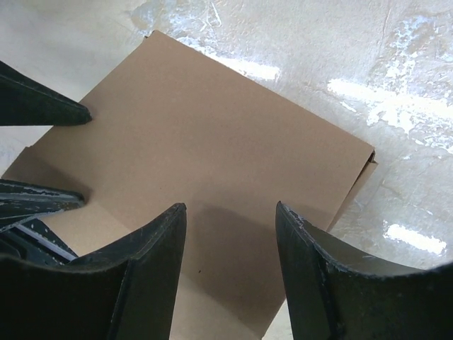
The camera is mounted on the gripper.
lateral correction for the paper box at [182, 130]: Left
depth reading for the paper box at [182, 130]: 18.3 centimetres
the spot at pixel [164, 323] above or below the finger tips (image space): Below
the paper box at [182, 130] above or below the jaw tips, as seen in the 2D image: Above
